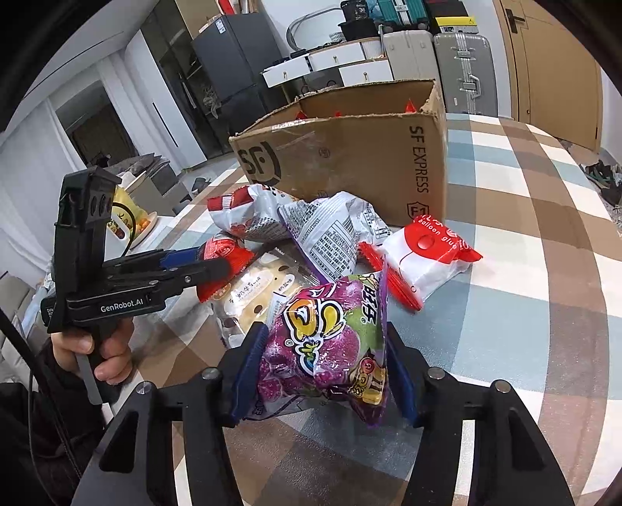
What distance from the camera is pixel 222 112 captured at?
2.51 metres

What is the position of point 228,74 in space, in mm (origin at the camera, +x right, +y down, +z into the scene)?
(-1136, -2343, 1971)

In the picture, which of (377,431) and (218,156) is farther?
(218,156)

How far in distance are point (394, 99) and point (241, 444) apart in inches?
17.24

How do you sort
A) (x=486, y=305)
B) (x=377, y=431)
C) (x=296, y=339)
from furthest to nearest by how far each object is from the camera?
(x=486, y=305)
(x=377, y=431)
(x=296, y=339)

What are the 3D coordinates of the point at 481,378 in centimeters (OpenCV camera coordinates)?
(10.8, 7.3, 12.3)

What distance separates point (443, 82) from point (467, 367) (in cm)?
206.2

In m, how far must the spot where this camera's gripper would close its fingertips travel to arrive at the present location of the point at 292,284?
0.09

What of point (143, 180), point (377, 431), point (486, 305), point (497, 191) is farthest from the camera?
point (143, 180)

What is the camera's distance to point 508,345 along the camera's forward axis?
0.13m

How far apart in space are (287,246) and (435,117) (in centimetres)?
18.6

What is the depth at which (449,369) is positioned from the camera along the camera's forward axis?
0.14 m

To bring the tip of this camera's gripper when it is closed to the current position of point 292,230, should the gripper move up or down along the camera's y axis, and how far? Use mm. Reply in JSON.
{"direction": "up", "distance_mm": 72}

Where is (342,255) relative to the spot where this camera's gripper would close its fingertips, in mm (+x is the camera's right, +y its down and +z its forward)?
(15, -48, 64)

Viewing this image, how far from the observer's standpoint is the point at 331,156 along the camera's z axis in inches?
8.04

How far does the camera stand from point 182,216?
19.22 inches

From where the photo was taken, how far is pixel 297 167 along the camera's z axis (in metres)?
0.23

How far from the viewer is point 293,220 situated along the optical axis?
209mm

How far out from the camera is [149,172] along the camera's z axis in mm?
1596

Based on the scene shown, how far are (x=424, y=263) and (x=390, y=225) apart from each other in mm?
86

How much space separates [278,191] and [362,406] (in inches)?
8.53

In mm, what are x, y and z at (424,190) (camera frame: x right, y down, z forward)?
(89, -69, 186)

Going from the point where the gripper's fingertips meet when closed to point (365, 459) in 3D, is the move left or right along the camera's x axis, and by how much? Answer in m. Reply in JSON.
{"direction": "right", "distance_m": 0.026}

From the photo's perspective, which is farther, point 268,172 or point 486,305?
point 268,172

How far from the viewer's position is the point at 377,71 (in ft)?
4.67

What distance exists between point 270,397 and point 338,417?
69 millimetres

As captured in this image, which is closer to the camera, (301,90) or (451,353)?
(451,353)
